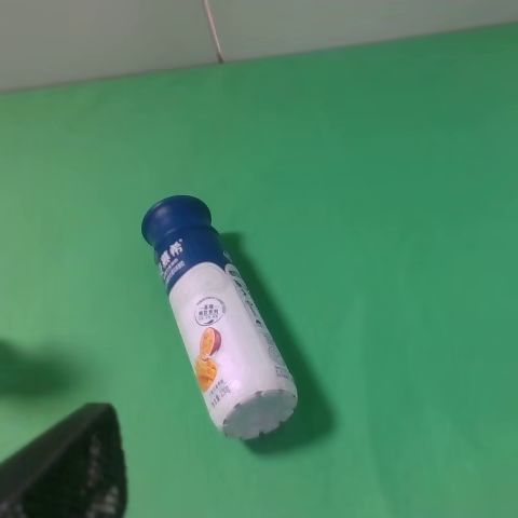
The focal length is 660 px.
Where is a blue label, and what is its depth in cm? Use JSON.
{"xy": [186, 248], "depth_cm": 43.4}
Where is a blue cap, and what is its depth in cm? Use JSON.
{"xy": [176, 213], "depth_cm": 45.5}
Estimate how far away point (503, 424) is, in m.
0.389
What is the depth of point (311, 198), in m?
0.521
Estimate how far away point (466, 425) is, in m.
0.390
